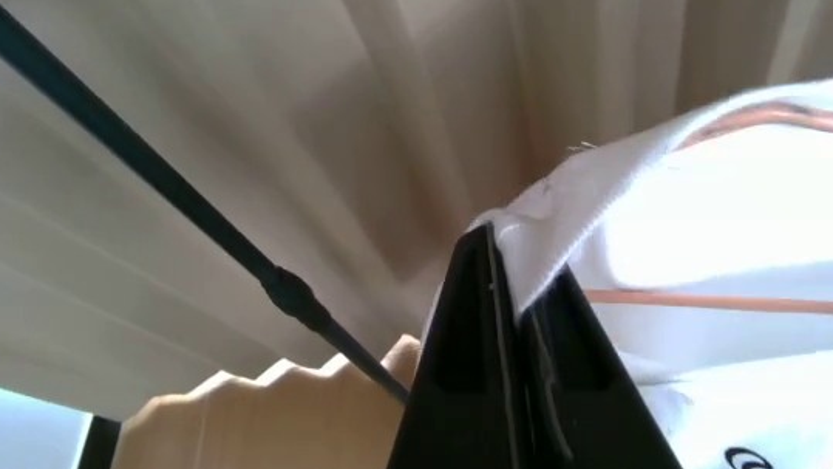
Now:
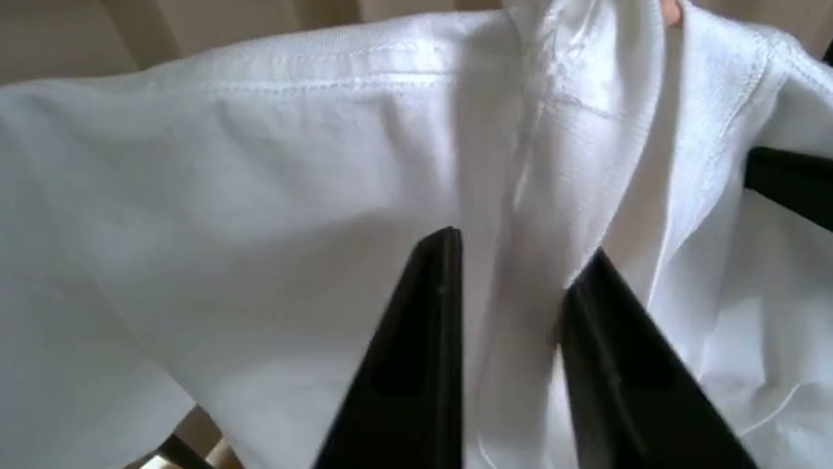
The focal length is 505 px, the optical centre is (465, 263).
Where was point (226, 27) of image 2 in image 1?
out of view
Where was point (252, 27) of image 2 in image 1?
out of view
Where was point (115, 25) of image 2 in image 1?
out of view
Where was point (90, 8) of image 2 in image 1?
out of view
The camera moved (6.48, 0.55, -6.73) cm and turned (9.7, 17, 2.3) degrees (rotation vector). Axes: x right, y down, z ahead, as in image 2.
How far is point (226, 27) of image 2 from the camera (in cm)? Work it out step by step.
In image 1: out of view, so can't triangulate
Depth ≈ 53.4 cm
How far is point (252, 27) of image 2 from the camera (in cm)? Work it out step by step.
In image 1: out of view, so can't triangulate
Depth ≈ 54.2 cm
